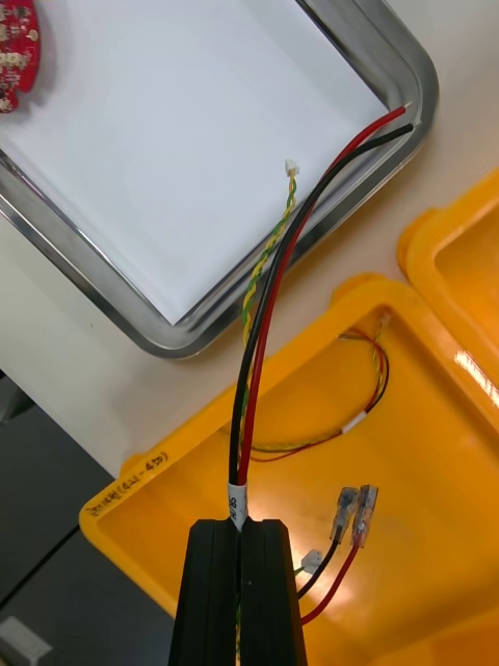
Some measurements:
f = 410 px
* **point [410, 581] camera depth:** 37cm
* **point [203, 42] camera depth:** 26cm
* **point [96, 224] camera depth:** 31cm
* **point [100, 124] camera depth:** 29cm
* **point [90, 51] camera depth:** 27cm
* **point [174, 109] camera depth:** 28cm
